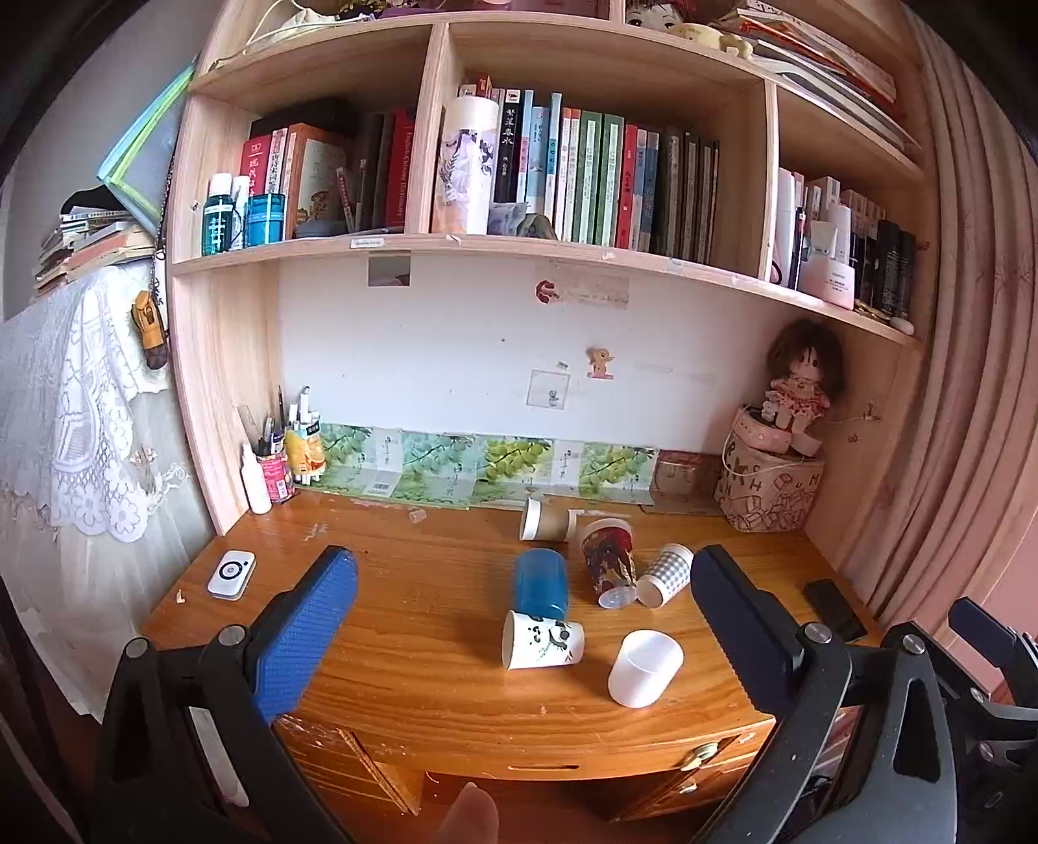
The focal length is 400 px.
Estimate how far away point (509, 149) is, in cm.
43.7
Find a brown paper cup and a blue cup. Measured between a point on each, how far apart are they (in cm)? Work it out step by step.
Brown paper cup: pixel (549, 522), depth ≈ 63.0 cm
Blue cup: pixel (542, 590), depth ≈ 48.6 cm
Offset across the image ≈ 6.1 cm
Depth offset = 63.0 − 48.6 = 14.4 cm
Total distance = √(offset across the image² + depth offset²) = √(6.1² + 14.4²) = 15.6 cm
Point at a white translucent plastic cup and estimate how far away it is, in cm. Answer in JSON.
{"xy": [650, 657], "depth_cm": 35.7}
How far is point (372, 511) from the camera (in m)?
0.686
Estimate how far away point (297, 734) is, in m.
0.358
